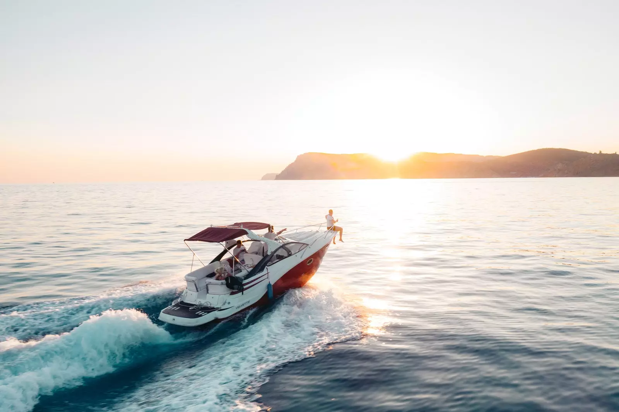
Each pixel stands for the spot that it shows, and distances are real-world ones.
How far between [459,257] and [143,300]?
701 inches

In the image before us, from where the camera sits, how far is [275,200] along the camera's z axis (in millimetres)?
79750

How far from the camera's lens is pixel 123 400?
852 centimetres

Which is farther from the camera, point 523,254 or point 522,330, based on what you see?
point 523,254

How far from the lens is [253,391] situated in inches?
346

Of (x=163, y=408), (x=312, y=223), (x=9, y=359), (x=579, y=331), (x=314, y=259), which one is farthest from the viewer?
(x=312, y=223)

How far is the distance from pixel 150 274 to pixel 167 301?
515 cm

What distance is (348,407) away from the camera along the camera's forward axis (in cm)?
798

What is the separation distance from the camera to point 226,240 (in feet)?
49.2

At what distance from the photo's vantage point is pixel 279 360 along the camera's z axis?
33.9 feet

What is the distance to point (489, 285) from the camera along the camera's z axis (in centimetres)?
1711

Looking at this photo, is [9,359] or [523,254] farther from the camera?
[523,254]

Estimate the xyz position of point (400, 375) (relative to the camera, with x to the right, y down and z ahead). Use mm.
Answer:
(2228, 4156, 9359)

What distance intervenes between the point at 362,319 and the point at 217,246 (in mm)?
17739

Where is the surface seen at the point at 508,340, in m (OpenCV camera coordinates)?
(5.80, 3.91, 11.08)

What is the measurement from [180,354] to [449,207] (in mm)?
57577

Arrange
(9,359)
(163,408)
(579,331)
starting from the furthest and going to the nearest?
(579,331)
(9,359)
(163,408)

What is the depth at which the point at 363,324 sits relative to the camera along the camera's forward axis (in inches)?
504

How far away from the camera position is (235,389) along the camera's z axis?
890 centimetres

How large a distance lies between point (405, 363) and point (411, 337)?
1.75 m

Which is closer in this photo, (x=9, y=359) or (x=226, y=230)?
(x=9, y=359)

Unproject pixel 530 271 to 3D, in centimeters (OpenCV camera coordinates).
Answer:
(1107, 329, 1912)

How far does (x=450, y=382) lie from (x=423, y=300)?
252 inches
